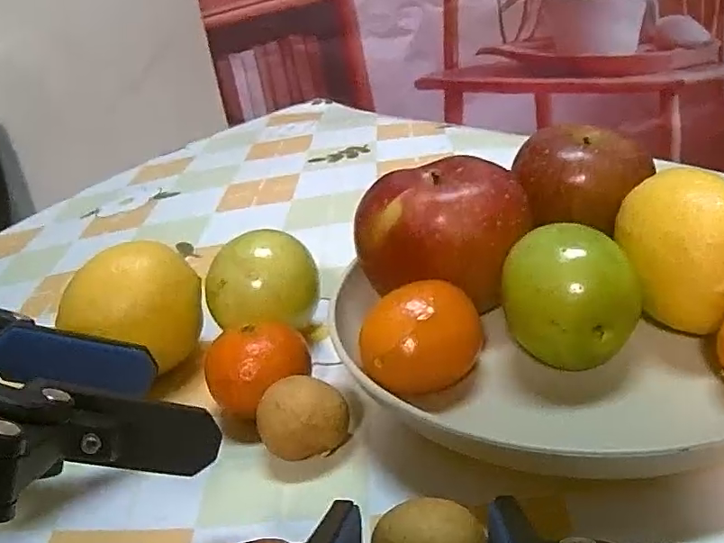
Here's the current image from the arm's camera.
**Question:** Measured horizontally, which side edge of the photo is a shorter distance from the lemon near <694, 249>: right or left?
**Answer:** right

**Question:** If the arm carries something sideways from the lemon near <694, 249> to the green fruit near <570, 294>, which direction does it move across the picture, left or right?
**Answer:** left

